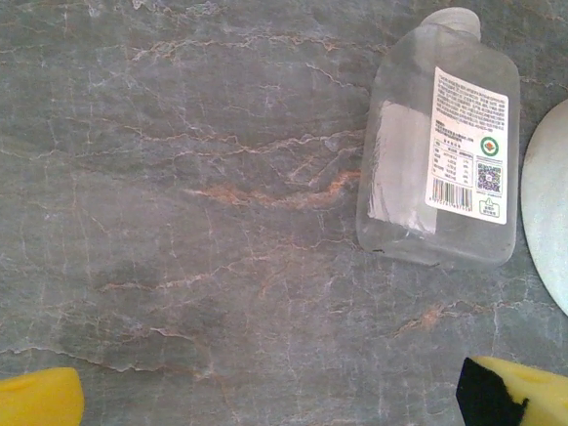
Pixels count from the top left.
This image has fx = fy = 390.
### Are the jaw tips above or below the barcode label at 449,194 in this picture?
Below.

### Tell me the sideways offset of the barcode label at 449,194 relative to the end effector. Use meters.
Right 0.102 m.

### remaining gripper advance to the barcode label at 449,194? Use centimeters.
13.7 cm.

